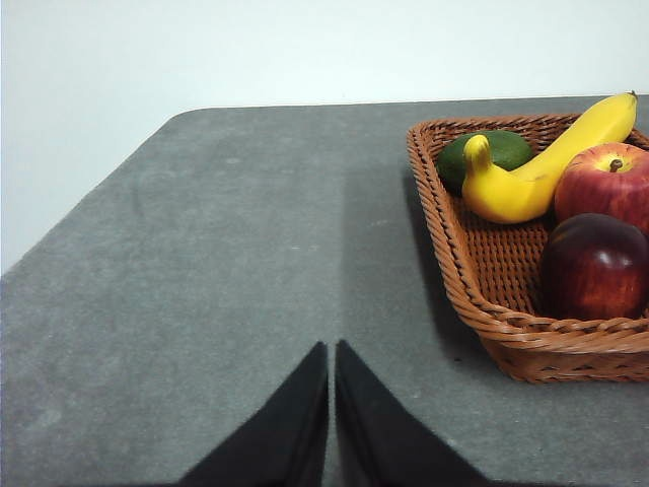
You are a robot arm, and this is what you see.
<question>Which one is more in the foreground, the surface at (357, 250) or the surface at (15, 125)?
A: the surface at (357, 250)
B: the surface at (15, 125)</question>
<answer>A: the surface at (357, 250)</answer>
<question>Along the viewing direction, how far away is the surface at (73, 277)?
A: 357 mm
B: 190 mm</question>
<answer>A: 357 mm</answer>
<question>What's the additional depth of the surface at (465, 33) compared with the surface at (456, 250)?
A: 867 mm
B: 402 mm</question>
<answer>B: 402 mm</answer>
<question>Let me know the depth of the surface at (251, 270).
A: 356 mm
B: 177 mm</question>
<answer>A: 356 mm</answer>
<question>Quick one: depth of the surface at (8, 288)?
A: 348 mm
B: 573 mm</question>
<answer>A: 348 mm</answer>
